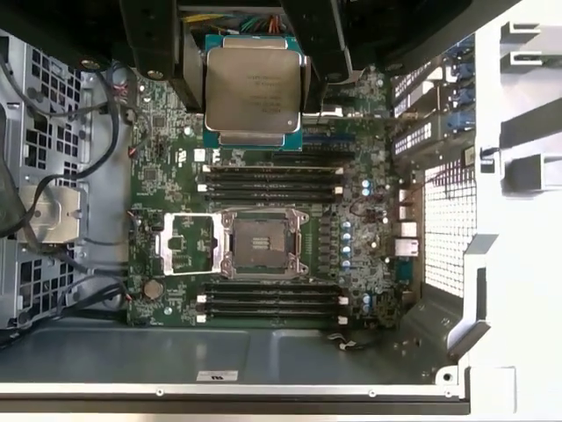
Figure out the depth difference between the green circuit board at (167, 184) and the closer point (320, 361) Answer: Approx. 3.4 inches
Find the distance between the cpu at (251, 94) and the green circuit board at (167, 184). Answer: Approx. 9.9 inches
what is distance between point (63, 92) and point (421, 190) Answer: Approx. 15.0 inches
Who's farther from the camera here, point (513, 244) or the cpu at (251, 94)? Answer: Point (513, 244)
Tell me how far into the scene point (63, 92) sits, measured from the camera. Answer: Approx. 14.1 inches
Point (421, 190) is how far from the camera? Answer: Approx. 13.6 inches
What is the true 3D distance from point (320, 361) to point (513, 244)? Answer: Approx. 10.9 inches
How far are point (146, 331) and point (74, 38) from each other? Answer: Approx. 12.9 inches
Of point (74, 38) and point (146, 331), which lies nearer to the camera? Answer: Point (74, 38)
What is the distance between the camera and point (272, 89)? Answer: Approx. 6.2 inches
